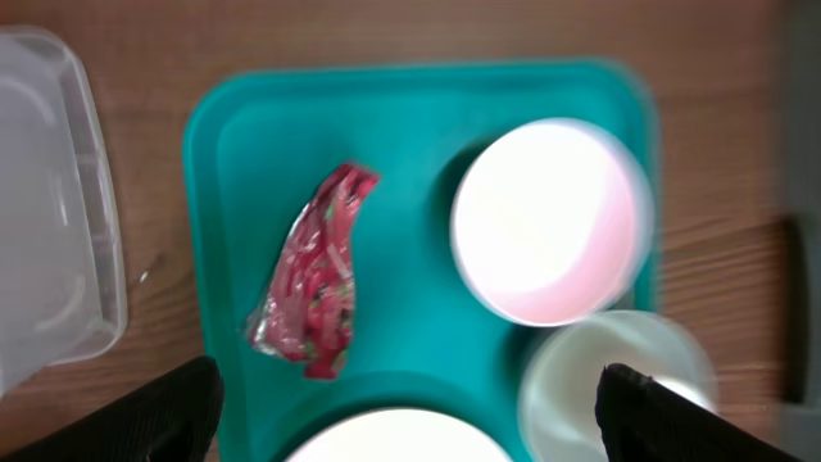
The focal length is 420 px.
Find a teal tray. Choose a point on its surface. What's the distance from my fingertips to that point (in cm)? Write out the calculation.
Where the fingertips would meet: at (408, 380), depth: about 9.5 cm
Teal tray: at (403, 119), depth: about 27.3 cm
Forward = object depth - fingertip depth = 27.3 - 9.5 = 17.8 cm
Right of the fingertips: about -0.5 cm
Down from the fingertips: about -10.7 cm
Distance = sqrt(forward^2 + right^2 + down^2) = sqrt(17.8^2 + (-0.5)^2 + (-10.7)^2) = 20.8 cm
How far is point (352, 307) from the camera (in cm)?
26.6
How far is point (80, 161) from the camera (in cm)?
24.7
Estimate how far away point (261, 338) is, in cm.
25.4
